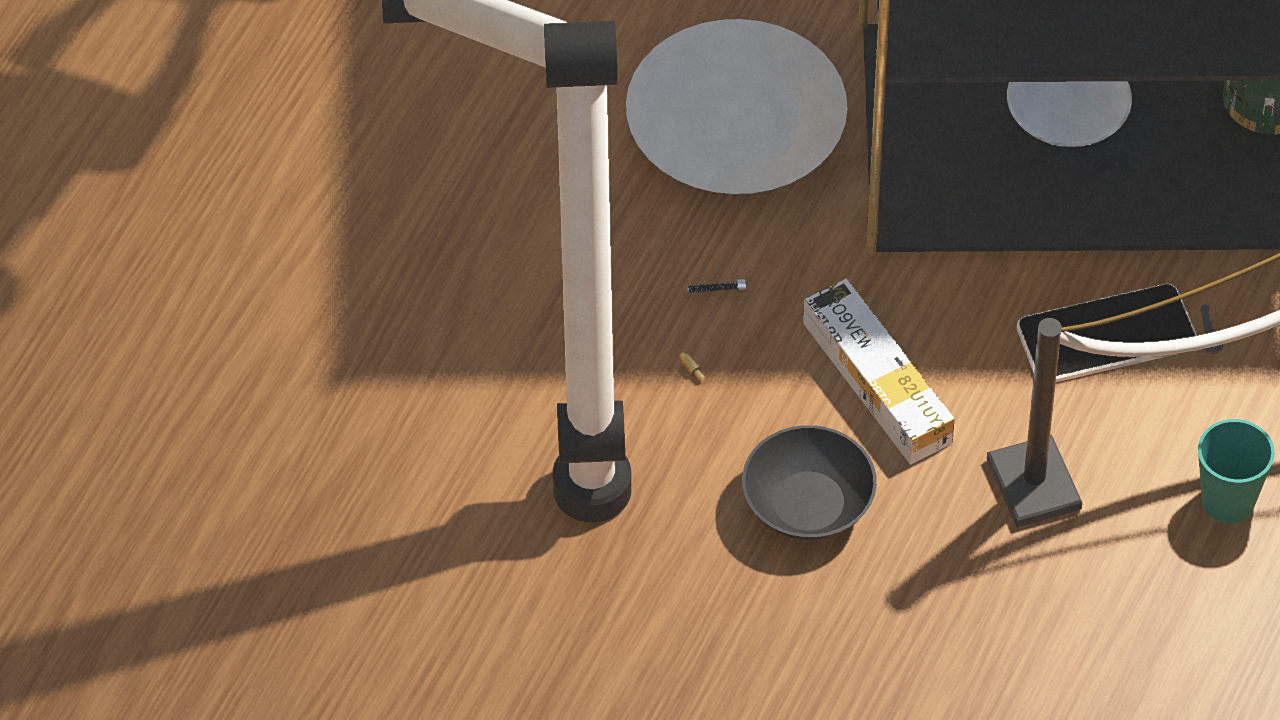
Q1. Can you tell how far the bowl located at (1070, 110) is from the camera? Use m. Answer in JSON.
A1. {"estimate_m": 4.87}

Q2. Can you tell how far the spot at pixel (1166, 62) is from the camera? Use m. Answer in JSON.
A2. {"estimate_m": 4.59}

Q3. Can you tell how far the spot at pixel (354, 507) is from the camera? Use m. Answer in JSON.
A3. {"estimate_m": 4.63}

